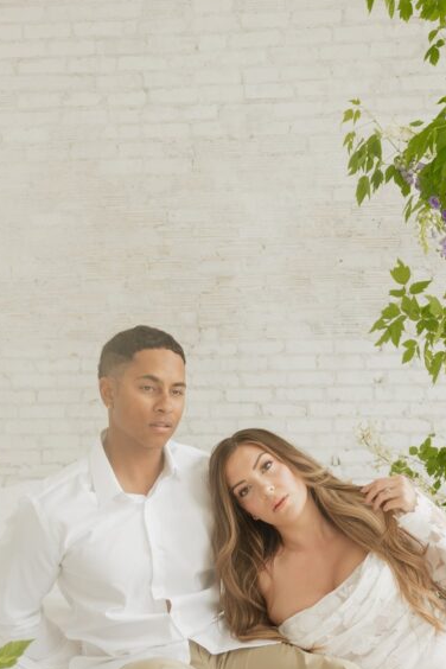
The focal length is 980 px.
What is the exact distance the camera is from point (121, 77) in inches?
185

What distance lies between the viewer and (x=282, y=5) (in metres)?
4.59

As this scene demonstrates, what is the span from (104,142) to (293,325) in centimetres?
123

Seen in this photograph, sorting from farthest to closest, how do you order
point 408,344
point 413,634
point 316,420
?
1. point 316,420
2. point 408,344
3. point 413,634

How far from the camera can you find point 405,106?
4.53m

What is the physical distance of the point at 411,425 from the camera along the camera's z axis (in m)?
4.52

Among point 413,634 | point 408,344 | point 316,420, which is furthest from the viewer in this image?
point 316,420

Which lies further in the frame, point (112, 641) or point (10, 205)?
point (10, 205)

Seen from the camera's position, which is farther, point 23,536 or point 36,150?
point 36,150

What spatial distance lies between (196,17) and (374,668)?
3408 millimetres

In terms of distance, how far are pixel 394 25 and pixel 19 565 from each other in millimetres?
3308

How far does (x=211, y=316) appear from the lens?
4652mm

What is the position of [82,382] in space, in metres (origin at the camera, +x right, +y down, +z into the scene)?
(-0.68, 0.23, 4.76)

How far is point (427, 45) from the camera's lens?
445 cm

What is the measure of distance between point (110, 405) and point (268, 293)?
2.42 m

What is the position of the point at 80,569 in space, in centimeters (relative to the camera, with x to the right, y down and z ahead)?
(-32, 52, 213)

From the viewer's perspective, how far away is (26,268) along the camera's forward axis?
480 centimetres

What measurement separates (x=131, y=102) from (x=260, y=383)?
144 centimetres

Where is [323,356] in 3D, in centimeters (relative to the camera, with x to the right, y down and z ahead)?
(47, 10, 457)

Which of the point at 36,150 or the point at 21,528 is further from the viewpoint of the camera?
the point at 36,150

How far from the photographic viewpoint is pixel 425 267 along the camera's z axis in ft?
14.8

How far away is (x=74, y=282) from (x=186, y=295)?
0.55m

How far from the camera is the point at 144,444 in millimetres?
2212
